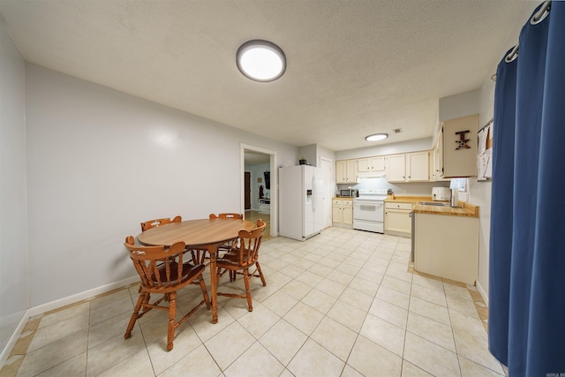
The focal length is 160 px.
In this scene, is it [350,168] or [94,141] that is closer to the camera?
[94,141]

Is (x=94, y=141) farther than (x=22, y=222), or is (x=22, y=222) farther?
(x=94, y=141)

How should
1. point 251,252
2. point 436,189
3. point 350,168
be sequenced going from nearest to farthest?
point 251,252, point 436,189, point 350,168

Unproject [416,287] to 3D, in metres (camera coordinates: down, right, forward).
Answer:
(1.22, 1.65, 2.04)

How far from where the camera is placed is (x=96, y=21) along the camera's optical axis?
48.3 inches

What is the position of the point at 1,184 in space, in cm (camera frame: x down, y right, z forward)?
(-3, -210, 123)

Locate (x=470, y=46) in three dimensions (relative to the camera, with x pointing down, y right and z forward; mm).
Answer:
(-1239, 1635, 1438)

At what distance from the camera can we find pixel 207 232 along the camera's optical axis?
5.81 ft

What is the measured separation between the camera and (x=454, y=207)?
2.50 meters

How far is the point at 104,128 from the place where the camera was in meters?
1.98

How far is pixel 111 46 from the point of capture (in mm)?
1438

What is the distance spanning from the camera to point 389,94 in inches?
85.7

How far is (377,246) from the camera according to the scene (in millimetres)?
3355

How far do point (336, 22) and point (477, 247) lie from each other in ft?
9.48

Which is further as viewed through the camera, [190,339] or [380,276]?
[380,276]

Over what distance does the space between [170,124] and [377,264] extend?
12.7ft

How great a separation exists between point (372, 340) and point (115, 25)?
126 inches

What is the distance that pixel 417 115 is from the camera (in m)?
2.78

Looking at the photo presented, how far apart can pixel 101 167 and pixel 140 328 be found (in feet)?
5.93

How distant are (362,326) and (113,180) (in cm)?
316

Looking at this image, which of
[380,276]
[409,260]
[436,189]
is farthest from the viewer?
[436,189]

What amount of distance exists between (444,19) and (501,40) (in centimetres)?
67

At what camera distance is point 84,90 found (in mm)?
1877
